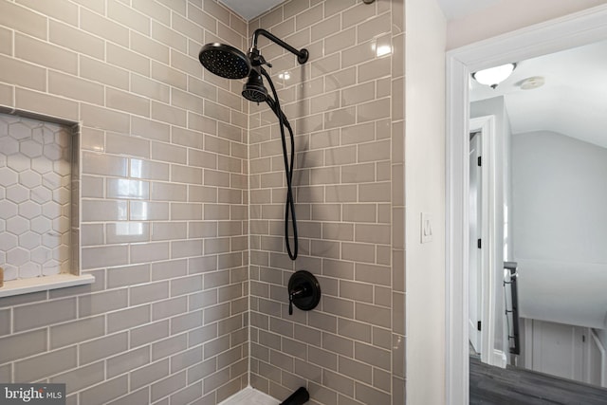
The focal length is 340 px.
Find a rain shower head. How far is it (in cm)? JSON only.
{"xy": [225, 61], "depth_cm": 117.5}
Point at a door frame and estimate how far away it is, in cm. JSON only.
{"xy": [487, 233], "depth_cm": 274.7}
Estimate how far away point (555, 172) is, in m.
3.720
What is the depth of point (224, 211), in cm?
159.0
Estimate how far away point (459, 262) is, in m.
1.603
